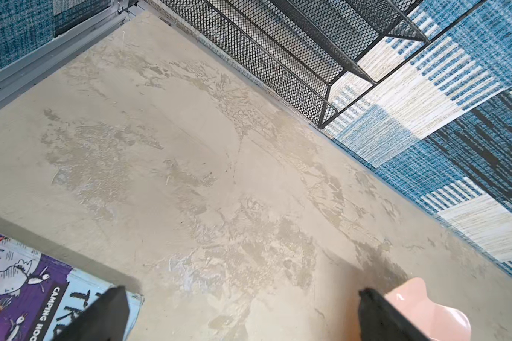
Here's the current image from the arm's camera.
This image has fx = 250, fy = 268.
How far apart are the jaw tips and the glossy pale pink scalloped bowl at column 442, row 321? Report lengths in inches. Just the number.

17.4

